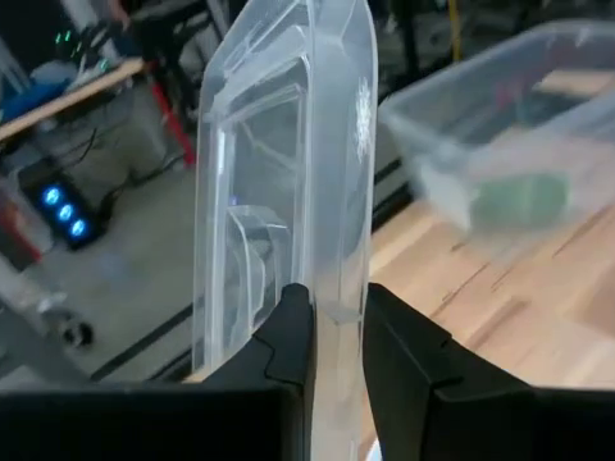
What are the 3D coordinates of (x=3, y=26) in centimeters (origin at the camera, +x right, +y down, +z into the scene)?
(-225.9, -151.7, 295.6)

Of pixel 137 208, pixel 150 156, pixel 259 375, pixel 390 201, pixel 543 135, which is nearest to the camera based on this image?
pixel 259 375

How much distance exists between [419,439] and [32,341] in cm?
131.1

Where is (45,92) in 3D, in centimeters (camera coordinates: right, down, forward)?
(-160.2, -84.2, 244.7)

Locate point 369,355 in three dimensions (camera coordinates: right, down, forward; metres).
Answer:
(0.014, 0.027, 0.092)

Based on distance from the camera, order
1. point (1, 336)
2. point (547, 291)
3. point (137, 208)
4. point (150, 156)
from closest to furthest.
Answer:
point (547, 291), point (1, 336), point (137, 208), point (150, 156)

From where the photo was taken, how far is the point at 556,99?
0.549 meters

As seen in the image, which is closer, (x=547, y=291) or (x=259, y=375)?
(x=259, y=375)

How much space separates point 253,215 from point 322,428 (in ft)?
0.297

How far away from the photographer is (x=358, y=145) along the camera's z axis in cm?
11.6

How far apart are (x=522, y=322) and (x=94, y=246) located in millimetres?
2636

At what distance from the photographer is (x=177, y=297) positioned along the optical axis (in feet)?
6.183

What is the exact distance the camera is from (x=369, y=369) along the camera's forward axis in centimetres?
9.2

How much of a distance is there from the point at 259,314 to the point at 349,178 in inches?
3.08

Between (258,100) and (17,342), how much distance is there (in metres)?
1.217

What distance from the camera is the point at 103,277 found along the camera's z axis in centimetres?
222.2

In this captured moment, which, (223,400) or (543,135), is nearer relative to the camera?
(223,400)

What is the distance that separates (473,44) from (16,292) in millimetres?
3348

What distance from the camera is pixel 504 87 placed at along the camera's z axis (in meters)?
0.534

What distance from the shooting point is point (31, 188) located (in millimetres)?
2342

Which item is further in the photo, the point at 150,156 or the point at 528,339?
the point at 150,156

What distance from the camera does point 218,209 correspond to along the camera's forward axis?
0.197 m

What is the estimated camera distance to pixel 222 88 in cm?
20.5
